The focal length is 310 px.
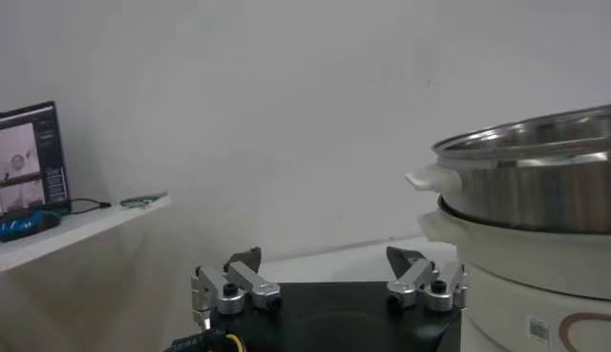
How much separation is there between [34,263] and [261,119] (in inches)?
28.81

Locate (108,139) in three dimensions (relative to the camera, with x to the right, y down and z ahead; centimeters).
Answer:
(-48.3, -9.6, 75.1)

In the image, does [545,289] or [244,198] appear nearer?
[545,289]

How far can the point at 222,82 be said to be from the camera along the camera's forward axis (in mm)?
700

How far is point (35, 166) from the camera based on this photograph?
68.6 centimetres

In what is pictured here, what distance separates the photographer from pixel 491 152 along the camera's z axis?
11.19 inches

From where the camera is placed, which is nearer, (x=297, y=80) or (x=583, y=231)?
(x=583, y=231)

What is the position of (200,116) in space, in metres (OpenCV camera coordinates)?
(-0.246, -0.143, 0.717)

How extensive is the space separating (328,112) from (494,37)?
36.0 centimetres

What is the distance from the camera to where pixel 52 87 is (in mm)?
748

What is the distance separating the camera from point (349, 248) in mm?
708

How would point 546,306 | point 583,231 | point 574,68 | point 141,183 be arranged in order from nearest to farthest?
point 583,231
point 546,306
point 574,68
point 141,183

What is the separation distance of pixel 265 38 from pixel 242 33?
5.4 centimetres

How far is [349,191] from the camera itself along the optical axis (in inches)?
27.69

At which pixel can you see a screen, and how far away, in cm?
(29, 158), 68.9 cm

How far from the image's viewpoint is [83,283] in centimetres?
81.8

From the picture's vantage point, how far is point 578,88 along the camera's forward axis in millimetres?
613

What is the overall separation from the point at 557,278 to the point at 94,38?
93.4 centimetres
